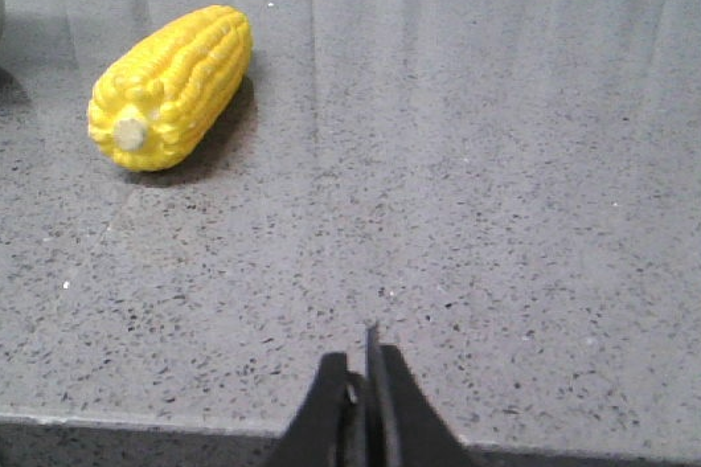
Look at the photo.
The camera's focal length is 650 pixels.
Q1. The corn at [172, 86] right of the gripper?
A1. Nope

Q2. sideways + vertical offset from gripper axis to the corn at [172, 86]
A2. 7.9 centimeters left / 2.8 centimeters up

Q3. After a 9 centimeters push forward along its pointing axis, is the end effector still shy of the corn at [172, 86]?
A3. Yep

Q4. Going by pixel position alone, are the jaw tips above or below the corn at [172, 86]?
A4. Below

